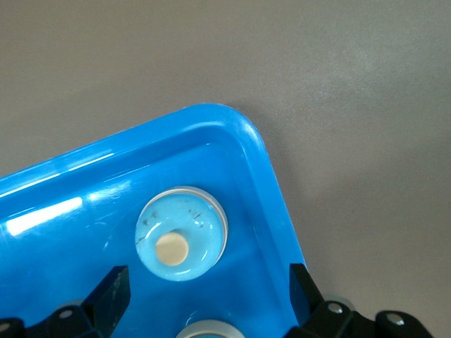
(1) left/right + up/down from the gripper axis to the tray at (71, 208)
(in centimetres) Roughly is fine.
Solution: left: 11 / up: 3
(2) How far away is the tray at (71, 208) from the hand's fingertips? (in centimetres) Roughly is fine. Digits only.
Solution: 12
